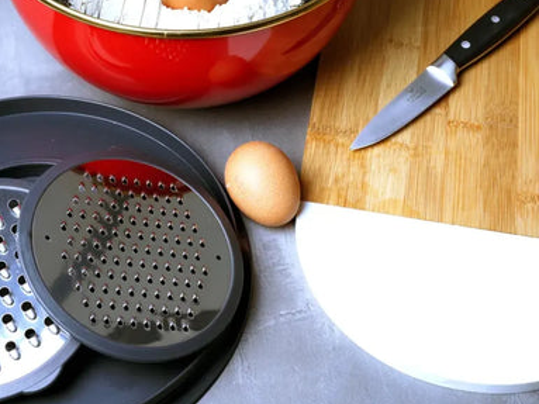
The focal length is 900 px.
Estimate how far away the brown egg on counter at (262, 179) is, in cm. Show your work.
Edge pixels: (262, 141), (262, 225)
True span: about 6.1 cm
Span in the image = 225 - 141 = 84 px
Distance from the camera = focal length * true span / span in the image = 900 * 6.1 / 84 = 65.4 cm
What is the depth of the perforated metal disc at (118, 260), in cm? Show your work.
Edge pixels: (22, 260), (244, 260)
True span: about 14.3 cm
Span in the image = 244 - 22 = 222 px
Distance from the camera = focal length * true span / span in the image = 900 * 14.3 / 222 = 58.0 cm
